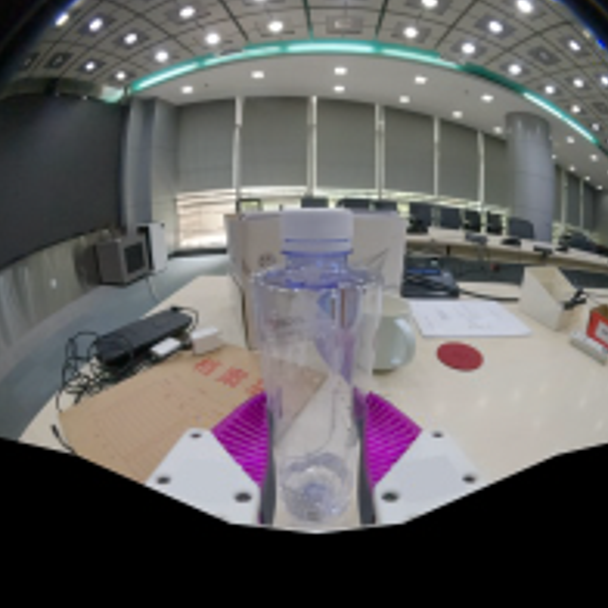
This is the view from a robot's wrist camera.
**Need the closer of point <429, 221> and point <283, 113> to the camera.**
point <283, 113>

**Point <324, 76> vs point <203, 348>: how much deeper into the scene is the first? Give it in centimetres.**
259cm

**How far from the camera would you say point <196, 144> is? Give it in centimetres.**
416cm

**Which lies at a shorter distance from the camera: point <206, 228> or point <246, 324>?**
point <246, 324>

